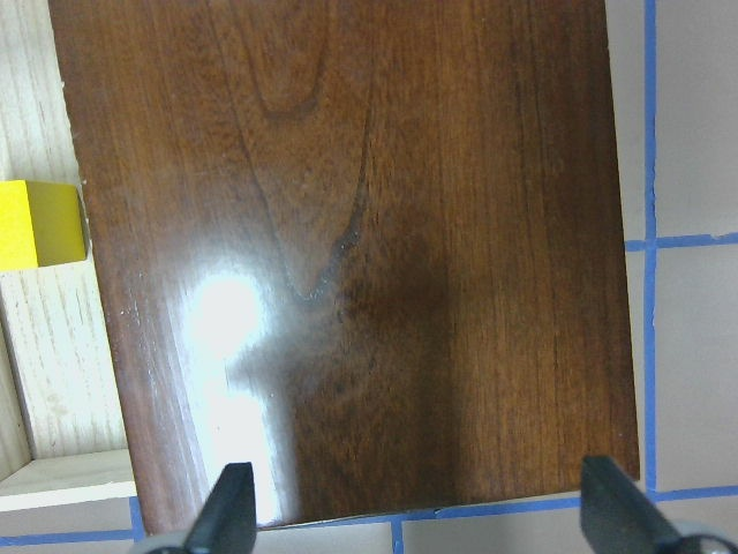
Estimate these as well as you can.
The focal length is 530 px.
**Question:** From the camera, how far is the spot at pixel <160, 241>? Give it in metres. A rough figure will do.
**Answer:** 0.26 metres.

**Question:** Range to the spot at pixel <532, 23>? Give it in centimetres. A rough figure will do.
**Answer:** 25 centimetres.

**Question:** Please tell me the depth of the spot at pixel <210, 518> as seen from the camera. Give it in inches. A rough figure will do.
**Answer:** 5 inches.

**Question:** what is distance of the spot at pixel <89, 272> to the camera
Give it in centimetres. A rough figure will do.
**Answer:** 35 centimetres.

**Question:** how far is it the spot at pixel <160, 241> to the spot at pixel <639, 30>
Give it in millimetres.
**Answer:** 434 millimetres.

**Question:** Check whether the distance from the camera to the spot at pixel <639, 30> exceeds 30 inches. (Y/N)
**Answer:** N.

